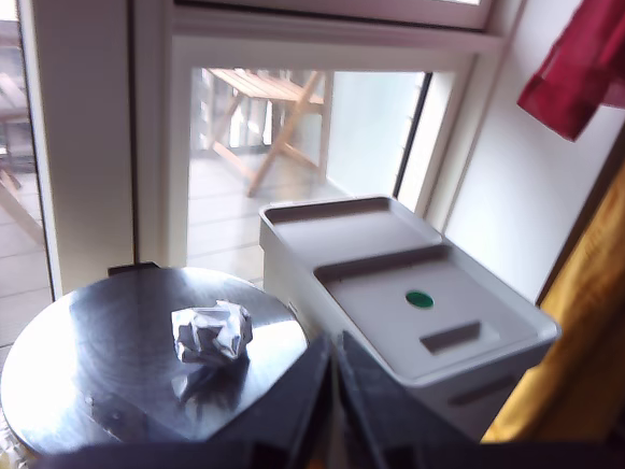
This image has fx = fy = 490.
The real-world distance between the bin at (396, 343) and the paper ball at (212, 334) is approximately 19.4 cm.
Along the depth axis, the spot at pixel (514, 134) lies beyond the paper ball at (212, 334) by 61.3 cm.
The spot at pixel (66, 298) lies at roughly 52.5 cm from the camera.
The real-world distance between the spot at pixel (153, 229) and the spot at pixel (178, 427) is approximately 40.1 cm.
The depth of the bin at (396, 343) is 51.3 cm.
